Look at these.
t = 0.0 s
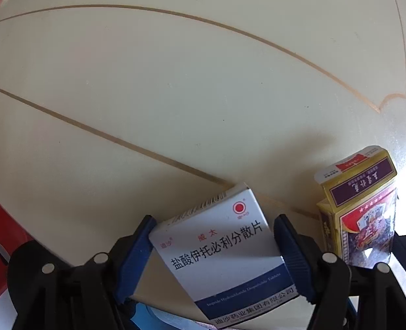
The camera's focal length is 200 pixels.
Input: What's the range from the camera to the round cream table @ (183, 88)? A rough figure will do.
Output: ~0.11 m
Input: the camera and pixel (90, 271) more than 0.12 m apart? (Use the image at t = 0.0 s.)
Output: no
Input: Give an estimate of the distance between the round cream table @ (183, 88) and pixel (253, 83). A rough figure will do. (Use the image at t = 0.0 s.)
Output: ~0.04 m
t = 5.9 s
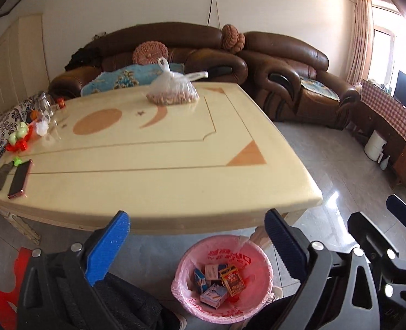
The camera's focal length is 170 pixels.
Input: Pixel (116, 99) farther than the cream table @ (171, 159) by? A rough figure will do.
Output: ~0.30 m
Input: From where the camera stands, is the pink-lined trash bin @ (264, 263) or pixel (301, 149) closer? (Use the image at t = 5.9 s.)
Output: the pink-lined trash bin @ (264, 263)
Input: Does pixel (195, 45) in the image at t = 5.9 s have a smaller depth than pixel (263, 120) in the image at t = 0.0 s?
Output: no
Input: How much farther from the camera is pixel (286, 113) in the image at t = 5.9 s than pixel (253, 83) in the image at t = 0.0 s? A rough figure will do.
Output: 1.36 m
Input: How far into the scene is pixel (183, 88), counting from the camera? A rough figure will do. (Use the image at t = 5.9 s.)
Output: ~0.60 m
